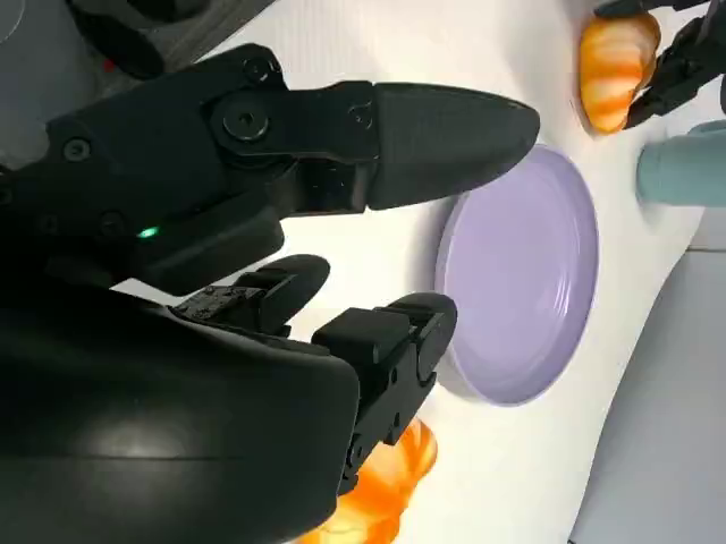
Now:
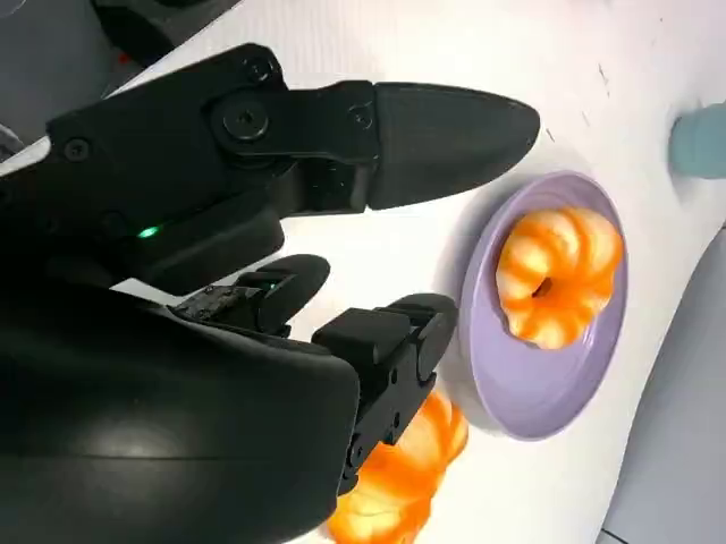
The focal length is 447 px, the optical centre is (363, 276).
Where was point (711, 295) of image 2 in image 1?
[676, 313]
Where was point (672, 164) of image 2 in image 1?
[638, 189]
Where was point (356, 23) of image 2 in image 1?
[335, 64]
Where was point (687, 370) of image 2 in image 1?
[652, 385]
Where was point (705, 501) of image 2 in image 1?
[665, 511]
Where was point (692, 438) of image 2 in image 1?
[655, 450]
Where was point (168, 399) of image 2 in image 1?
on the gripper
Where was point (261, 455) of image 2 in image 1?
on the gripper
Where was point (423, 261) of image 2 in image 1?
[397, 287]
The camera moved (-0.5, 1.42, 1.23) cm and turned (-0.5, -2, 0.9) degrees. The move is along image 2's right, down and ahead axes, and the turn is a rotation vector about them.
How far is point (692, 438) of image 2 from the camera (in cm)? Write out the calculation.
Same point in image 1: (655, 450)
Lens distortion: small
Corrected for the turn = (655, 450) rotated by (0.5, 2, -0.9) degrees = (680, 445)
Disparity in x = 680 - 692 = -12 px
Pixels from centre = 680 - 363 = 317 px
Depth = (focal length * move right - pixels from centre * move ahead) / disparity = (447 * (-0.5) - 317 * 1.23) / (-12) = (-223.5 - 389.91) / (-12) = -613.41 / (-12) = 51.1 cm
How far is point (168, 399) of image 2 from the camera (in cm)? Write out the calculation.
Same point in image 1: it moves with the camera, so can't triangulate
Estimated depth: about 5.4 cm
